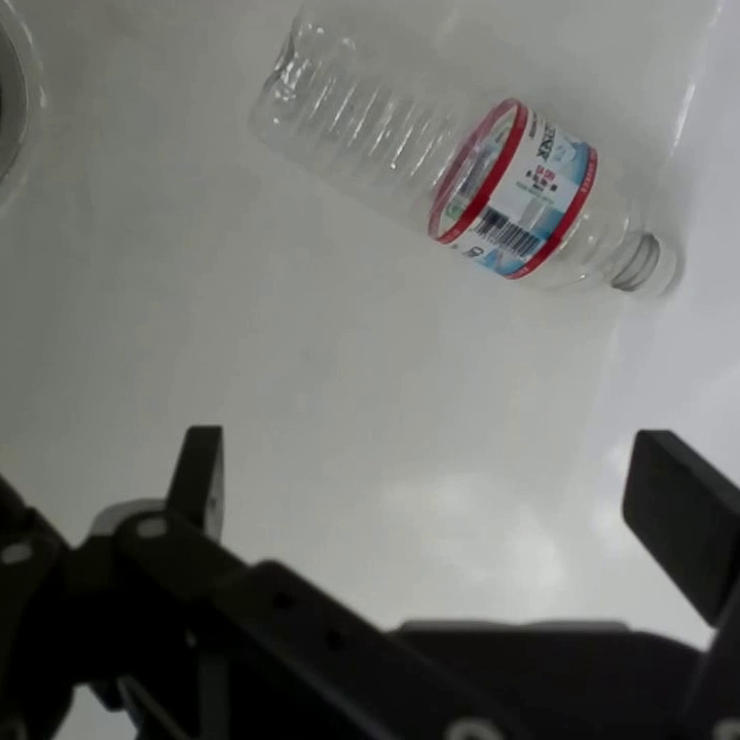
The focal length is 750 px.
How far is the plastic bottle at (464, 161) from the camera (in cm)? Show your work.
Physical size ≈ 21.1 cm
Edges: (282, 51), (667, 284)
Size in pixels = √((667 − 282)² + (284 − 51)²) = 450 px
Depth = focal length × physical size ÷ size in pixels = 750 × 21.1 ÷ 450 = 35.2 cm
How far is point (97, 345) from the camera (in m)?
0.393
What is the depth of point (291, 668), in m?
0.081
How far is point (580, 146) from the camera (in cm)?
31.6
